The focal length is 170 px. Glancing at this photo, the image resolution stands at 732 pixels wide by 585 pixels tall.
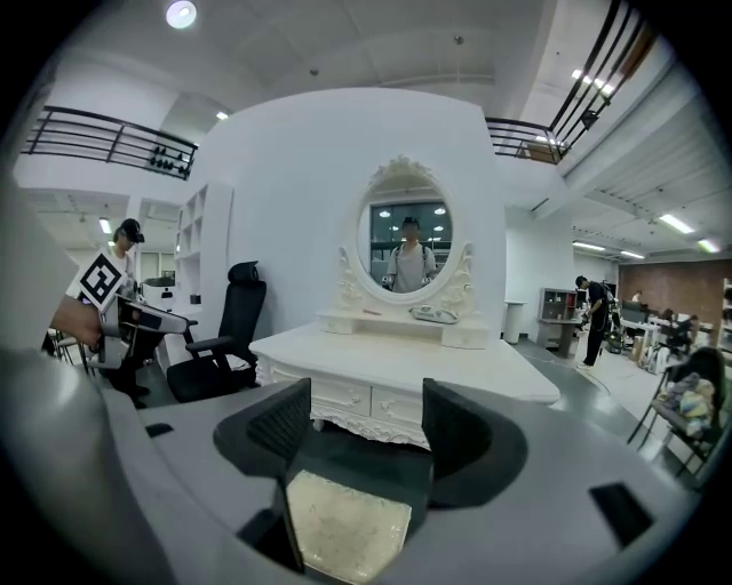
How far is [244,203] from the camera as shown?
3.809ft

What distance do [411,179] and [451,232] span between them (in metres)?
0.313

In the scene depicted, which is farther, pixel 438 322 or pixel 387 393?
pixel 438 322

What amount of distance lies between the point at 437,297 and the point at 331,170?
880 millimetres

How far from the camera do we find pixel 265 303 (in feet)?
3.667

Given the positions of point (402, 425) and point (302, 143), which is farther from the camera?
point (302, 143)

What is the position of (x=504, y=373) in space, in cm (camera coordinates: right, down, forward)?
(38.8, 20.7, 37.6)

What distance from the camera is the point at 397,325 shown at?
27.85 inches

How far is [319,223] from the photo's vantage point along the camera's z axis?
0.891 m

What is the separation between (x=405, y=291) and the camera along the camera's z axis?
0.763m

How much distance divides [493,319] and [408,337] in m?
0.379

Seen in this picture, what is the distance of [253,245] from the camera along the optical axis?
3.716 feet

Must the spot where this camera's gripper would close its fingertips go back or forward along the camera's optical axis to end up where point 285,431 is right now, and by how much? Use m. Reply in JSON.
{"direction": "back", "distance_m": 0.043}

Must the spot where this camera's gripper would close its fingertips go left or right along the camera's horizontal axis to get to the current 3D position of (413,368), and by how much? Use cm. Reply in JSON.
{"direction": "right", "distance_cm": 14.5}

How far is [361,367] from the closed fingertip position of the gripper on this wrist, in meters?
0.382

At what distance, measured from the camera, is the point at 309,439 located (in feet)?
2.943

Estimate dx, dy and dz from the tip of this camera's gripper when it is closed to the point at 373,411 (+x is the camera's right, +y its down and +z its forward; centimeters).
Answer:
(3.4, 26.6, 32.7)

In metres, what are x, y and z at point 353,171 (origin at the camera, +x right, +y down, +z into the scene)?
(-0.051, -0.661, 0.789)

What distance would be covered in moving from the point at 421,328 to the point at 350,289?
1.235ft

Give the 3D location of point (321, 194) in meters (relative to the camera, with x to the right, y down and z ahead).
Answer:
(-0.234, -0.578, 0.872)

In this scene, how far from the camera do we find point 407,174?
27.18 inches

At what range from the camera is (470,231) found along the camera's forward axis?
2.081 feet

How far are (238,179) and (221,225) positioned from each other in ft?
1.496

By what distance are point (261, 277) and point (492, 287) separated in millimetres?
1356

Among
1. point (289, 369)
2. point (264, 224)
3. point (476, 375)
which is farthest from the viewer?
point (264, 224)

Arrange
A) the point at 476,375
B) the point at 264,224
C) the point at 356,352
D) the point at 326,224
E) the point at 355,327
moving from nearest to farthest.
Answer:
1. the point at 476,375
2. the point at 356,352
3. the point at 355,327
4. the point at 326,224
5. the point at 264,224

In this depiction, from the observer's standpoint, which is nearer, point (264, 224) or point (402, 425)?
point (402, 425)
